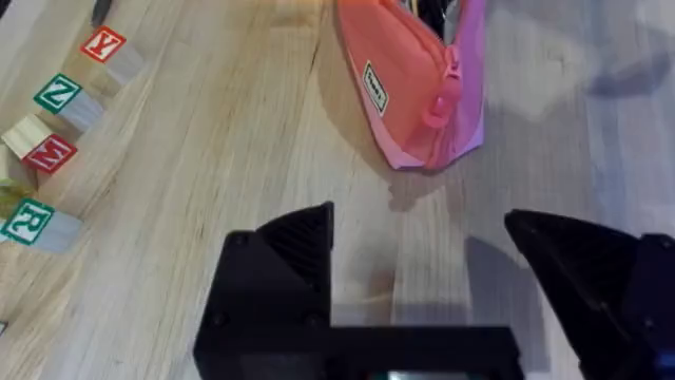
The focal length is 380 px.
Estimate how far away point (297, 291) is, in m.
0.127
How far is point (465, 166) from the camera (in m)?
0.296
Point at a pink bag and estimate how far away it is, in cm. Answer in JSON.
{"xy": [418, 75], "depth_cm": 23.8}
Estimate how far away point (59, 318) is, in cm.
27.1
